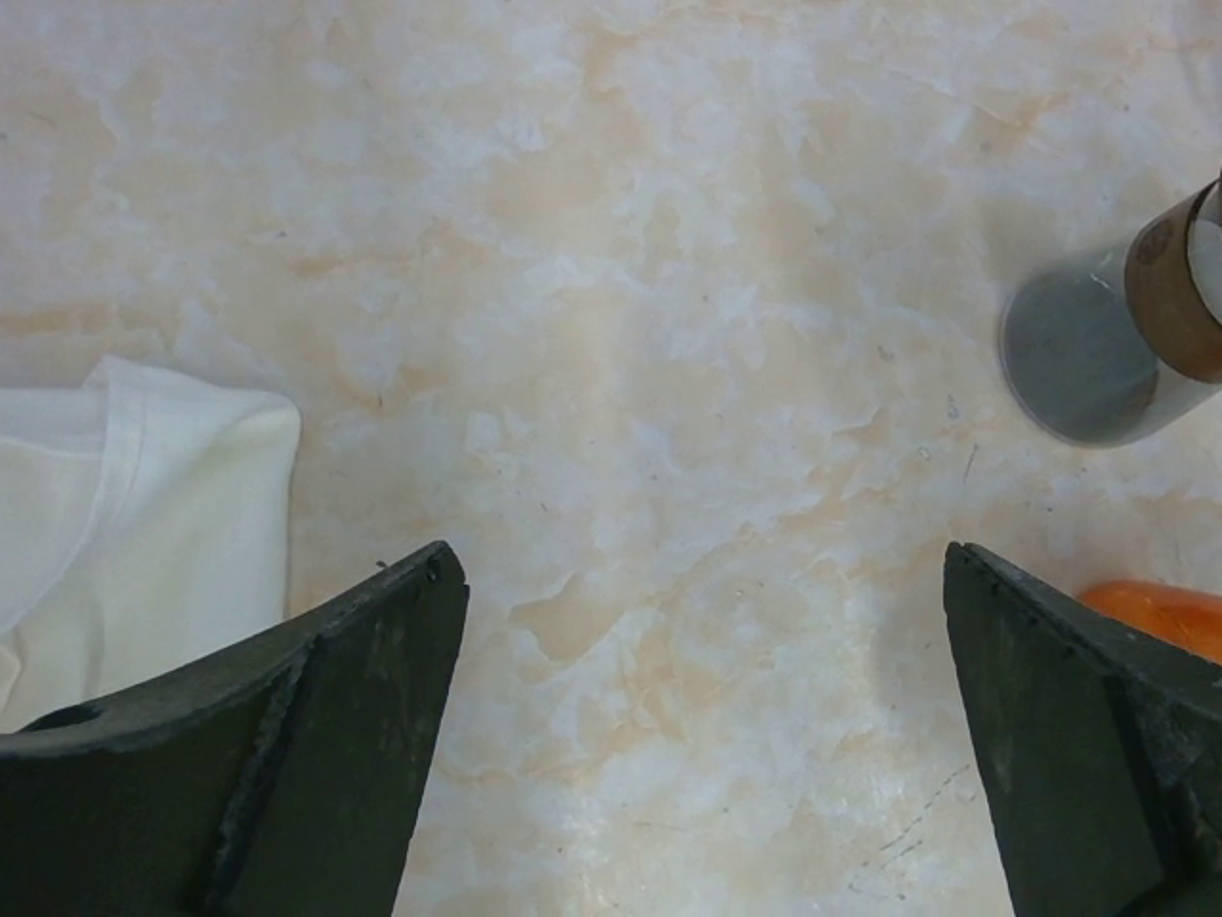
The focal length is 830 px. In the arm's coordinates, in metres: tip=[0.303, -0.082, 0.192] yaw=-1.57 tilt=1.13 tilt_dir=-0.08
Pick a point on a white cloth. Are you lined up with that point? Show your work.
White cloth: pixel (84, 505)
Spot straight below the gripper: (625, 623)
Offset right in the image ~ -0.164 m
Offset up in the image ~ 0.028 m
Image right, in the arm's axes = (cos(yaw), sin(yaw)) = (cos(-1.57), sin(-1.57)) = (0.001, -1.000)
Image up, in the arm's axes = (-sin(yaw), cos(yaw)) = (1.000, 0.001)
Move = offset right * image right + offset up * image up = -0.164 * (0.001, -1.000) + 0.028 * (1.000, 0.001) = (0.028, 0.164) m
New position = tip + move = (0.303, -0.082) + (0.028, 0.164) = (0.331, 0.082) m
Distance to move = sqrt(0.028**2 + 0.164**2) = 0.166 m
Lined up (within 0.02 m)? 0.166 >= 0.02, so no
